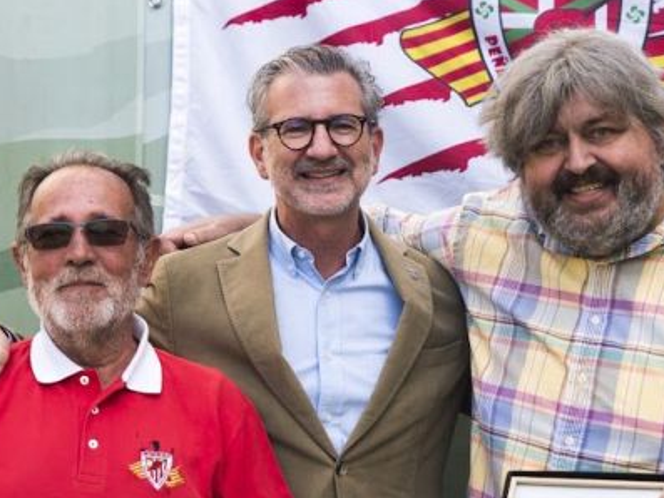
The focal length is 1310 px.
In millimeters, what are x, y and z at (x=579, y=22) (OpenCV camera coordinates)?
(790, -723, 4186)

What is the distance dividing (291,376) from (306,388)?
0.27ft

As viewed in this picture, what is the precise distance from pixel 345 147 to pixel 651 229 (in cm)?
69

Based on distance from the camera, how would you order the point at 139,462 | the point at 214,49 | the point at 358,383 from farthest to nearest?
the point at 214,49 → the point at 358,383 → the point at 139,462

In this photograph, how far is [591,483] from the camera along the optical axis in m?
2.45

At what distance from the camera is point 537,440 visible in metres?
2.68

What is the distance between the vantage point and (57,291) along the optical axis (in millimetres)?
2549

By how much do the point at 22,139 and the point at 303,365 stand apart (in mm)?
1751

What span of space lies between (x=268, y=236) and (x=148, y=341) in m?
0.46

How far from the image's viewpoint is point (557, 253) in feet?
9.20

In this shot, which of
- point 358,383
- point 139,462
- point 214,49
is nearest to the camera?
point 139,462

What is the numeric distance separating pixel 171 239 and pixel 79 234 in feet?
2.07

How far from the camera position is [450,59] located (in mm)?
4170

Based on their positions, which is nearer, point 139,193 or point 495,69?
point 139,193

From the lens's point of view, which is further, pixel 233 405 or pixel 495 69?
pixel 495 69

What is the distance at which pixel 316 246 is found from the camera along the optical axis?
299cm

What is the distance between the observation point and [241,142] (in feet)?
13.5

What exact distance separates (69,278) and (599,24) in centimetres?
227

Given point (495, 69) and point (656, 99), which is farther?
point (495, 69)

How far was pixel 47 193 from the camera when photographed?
2624 millimetres

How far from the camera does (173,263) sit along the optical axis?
3.03 m

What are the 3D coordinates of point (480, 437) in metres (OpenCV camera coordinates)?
(0.32, 0.41, 2.85)

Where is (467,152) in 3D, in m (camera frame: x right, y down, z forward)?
(0.43, -0.31, 4.19)
